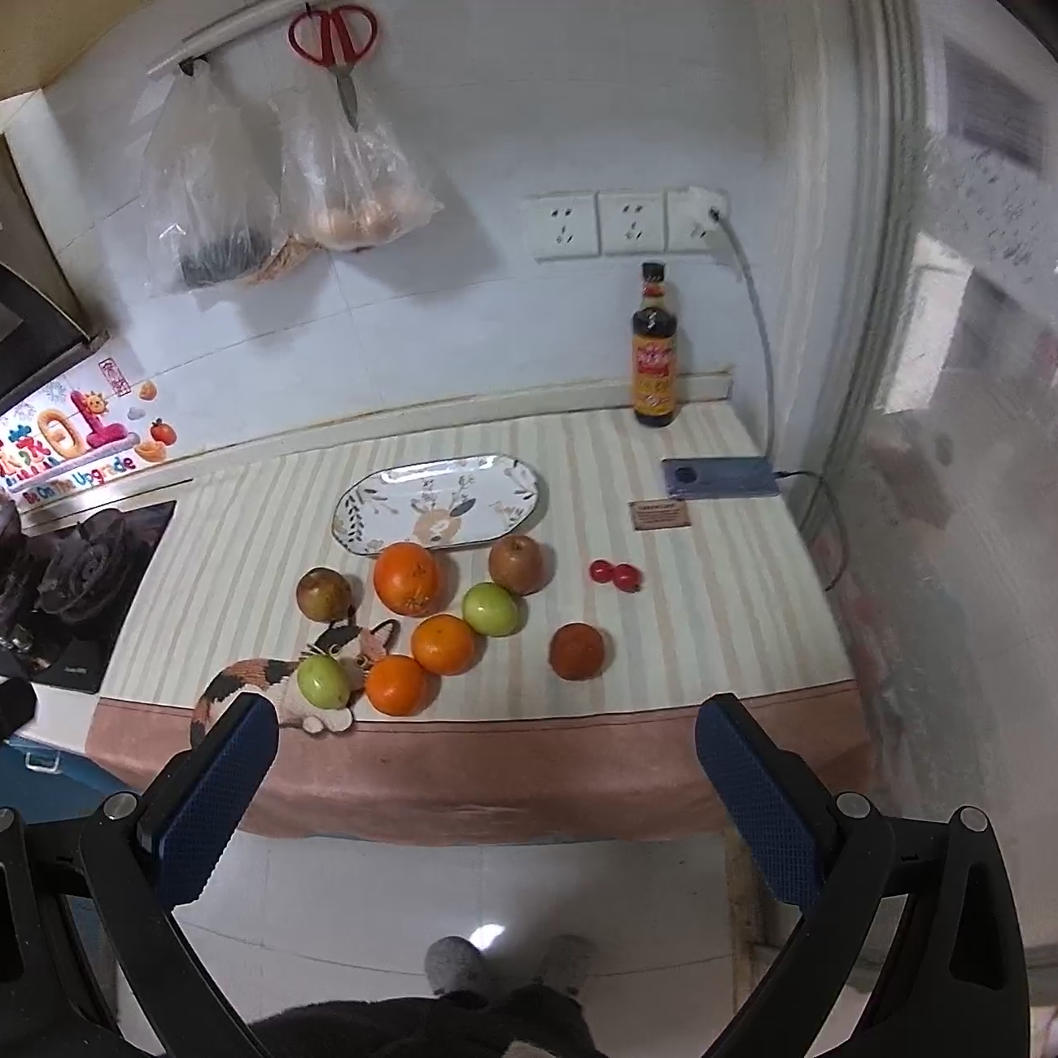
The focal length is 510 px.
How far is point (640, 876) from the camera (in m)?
0.950
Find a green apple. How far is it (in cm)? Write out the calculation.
Position in the image: (491, 609)
Edges: (462, 609), (518, 609)
Size in pixels = 518 - 462 = 56 px
Real size ~ 5.7 cm
Distance from the camera = focal length * real size / size in pixels = 510 * 5.7 / 56 = 51.9 cm
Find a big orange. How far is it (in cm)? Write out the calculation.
Position in the image: (407, 576)
Edges: (406, 543), (406, 615)
Size in pixels = 615 - 543 = 72 px
Real size ~ 8.0 cm
Distance from the camera = focal length * real size / size in pixels = 510 * 8.0 / 72 = 56.7 cm
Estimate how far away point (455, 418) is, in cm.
77.6
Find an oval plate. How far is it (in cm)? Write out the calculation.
Position in the image: (439, 509)
Edges: (331, 520), (541, 492)
Size in pixels = sqrt((541 - 331)**2 + (520 - 492)**2) = 212 px
Real size ~ 28.4 cm
Distance from the camera = focal length * real size / size in pixels = 510 * 28.4 / 212 = 68.3 cm
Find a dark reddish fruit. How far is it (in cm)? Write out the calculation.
Position in the image: (576, 649)
Edges: (549, 650), (609, 654)
Size in pixels = sqrt((609 - 549)**2 + (654 - 650)**2) = 60 px
Real size ~ 5.8 cm
Distance from the camera = focal length * real size / size in pixels = 510 * 5.8 / 60 = 49.3 cm
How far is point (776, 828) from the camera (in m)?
0.071
